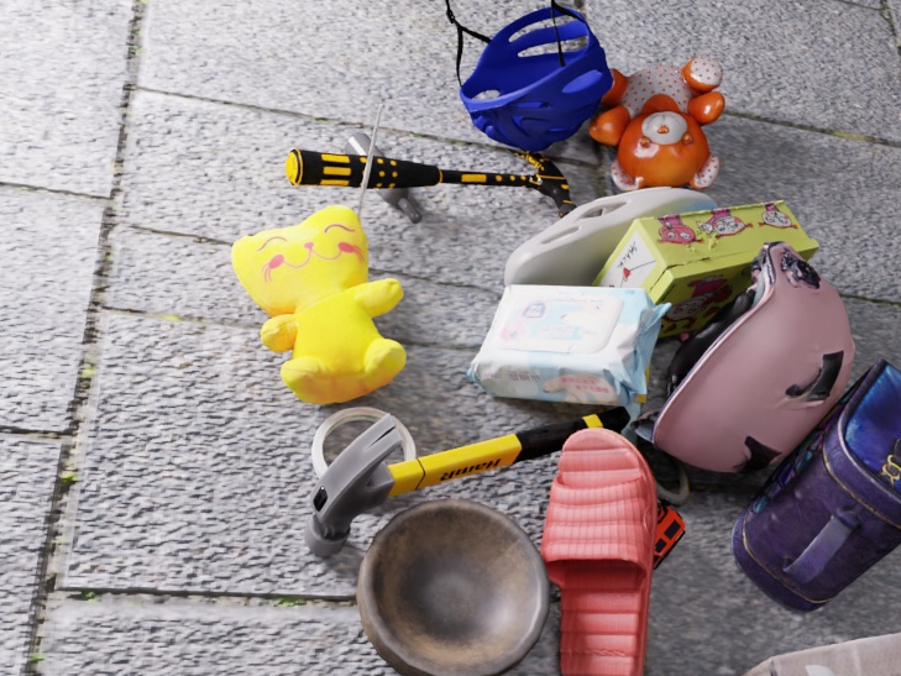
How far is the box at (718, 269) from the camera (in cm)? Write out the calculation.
Edge pixels: (594, 284), (817, 243)
Real size ≈ 24.0 cm
Size in pixels = sqrt((817 - 594)^2 + (284 - 243)^2) = 227 px
Focal length ≈ 1130 px
Distance from the camera = focal length * real size / size in pixels = 1130 * 24.0 / 227 = 119.5 cm
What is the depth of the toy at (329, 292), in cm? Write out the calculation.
Edge pixels: (294, 224), (361, 397)
Real size ≈ 17.3 cm
Size in pixels = sqrt((361 - 294)^2 + (397 - 224)^2) = 186 px
Distance from the camera = focal length * real size / size in pixels = 1130 * 17.3 / 186 = 105.1 cm
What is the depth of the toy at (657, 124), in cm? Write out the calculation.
Edge pixels: (592, 119), (718, 118)
Real size ≈ 14.6 cm
Size in pixels = sqrt((718 - 592)^2 + (119 - 118)^2) = 126 px
Distance from the camera = focal length * real size / size in pixels = 1130 * 14.6 / 126 = 130.9 cm
